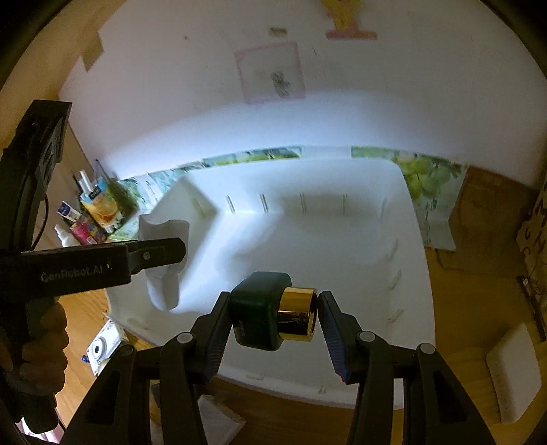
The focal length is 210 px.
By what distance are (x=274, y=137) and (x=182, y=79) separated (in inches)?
6.04

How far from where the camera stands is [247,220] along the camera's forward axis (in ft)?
1.054

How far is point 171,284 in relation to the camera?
0.159 meters

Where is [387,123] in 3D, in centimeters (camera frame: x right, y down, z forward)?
(11.9, -12.7, 17.8)

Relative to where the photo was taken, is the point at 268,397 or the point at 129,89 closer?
the point at 268,397

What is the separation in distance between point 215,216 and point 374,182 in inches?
9.89

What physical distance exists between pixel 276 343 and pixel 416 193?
0.815ft

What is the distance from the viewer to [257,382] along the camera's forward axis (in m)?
0.104

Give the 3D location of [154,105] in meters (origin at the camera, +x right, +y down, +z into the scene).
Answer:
(-0.185, -0.206, 0.230)

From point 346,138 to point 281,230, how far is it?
15.0 cm

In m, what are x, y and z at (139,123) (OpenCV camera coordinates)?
(-0.233, -0.200, 0.261)

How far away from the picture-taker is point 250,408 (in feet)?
0.500

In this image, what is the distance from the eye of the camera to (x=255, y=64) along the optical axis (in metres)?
0.168

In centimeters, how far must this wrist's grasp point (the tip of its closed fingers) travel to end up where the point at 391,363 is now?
8.3

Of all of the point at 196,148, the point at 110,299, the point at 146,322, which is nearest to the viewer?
the point at 110,299

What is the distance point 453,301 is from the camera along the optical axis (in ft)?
0.552

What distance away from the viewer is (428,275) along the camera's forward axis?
0.113m

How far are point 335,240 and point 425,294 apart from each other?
0.158m

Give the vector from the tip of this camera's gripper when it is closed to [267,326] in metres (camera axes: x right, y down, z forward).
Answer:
(-0.006, 0.006, -0.029)

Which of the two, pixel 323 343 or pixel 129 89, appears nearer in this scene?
pixel 323 343

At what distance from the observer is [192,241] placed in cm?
31.8

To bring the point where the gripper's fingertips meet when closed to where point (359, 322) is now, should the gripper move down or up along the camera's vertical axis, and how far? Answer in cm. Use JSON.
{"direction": "down", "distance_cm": 4.4}

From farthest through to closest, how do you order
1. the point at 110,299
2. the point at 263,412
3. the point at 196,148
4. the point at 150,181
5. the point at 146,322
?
the point at 150,181
the point at 196,148
the point at 146,322
the point at 110,299
the point at 263,412

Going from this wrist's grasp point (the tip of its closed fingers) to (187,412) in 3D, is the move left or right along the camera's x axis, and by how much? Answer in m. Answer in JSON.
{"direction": "left", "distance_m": 0.025}

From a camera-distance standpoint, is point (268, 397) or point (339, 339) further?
point (268, 397)

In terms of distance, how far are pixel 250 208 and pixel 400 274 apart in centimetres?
23.4

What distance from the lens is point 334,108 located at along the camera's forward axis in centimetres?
18.8
